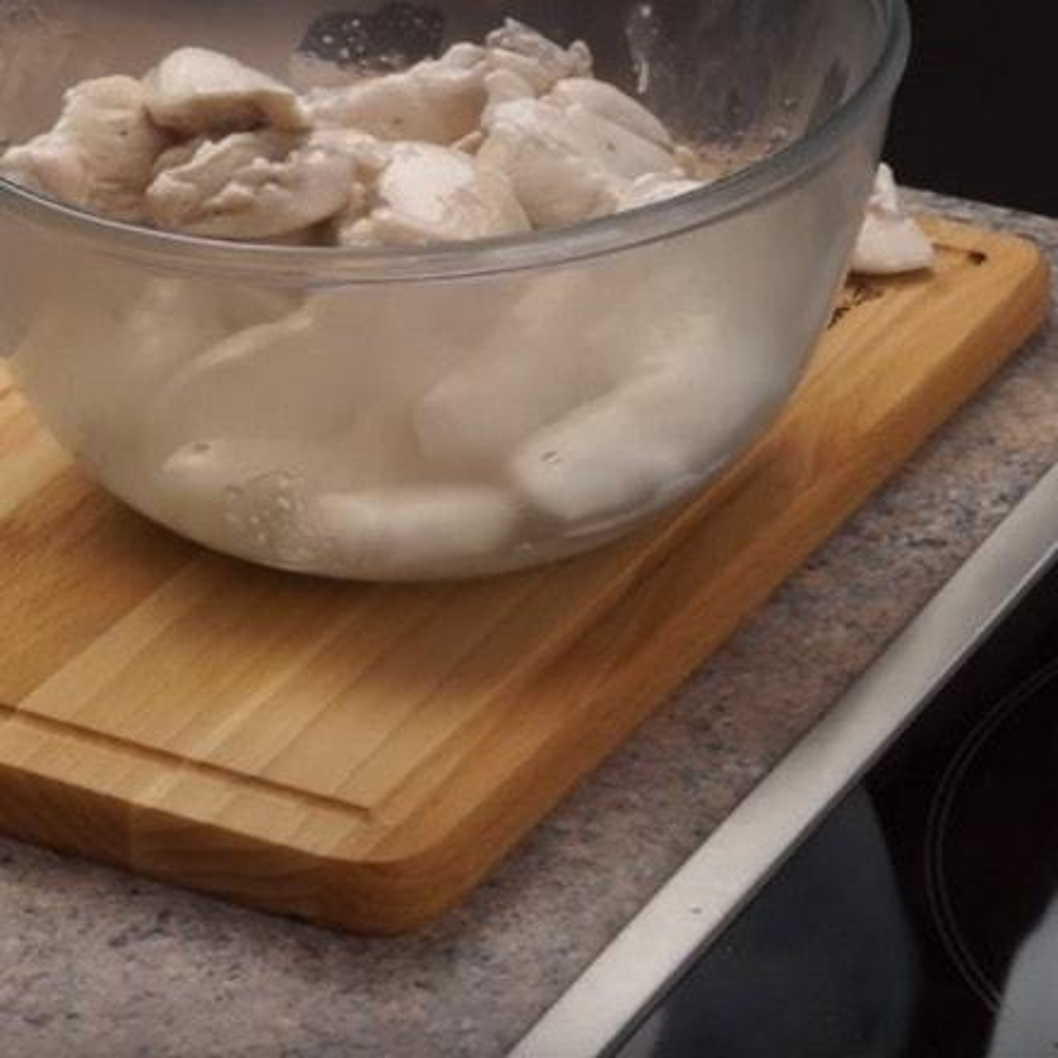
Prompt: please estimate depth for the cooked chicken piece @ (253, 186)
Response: Its depth is about 115.4cm.

